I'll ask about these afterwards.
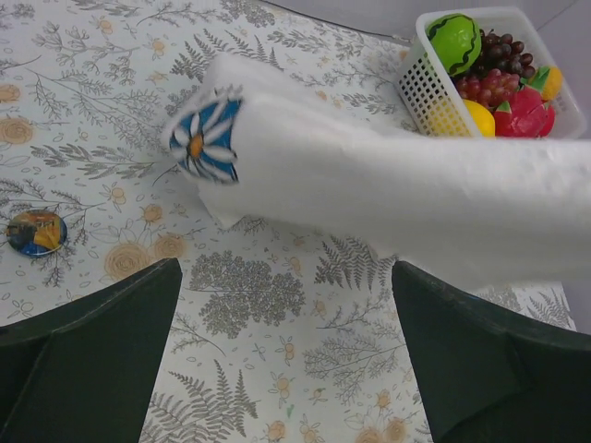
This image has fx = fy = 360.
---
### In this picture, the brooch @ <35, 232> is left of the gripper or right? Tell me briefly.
Left, as far as I can tell.

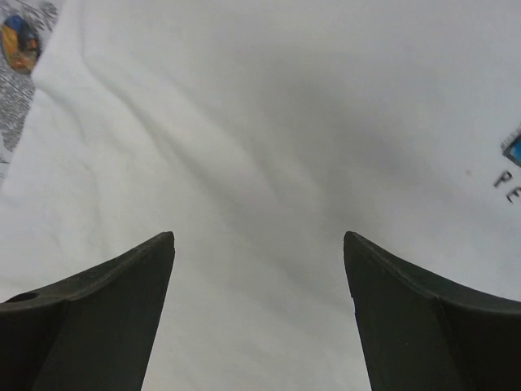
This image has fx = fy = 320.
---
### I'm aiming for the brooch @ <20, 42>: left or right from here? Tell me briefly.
Easy: left.

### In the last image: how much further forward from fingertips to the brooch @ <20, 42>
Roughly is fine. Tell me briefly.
184 mm in the pointing direction.

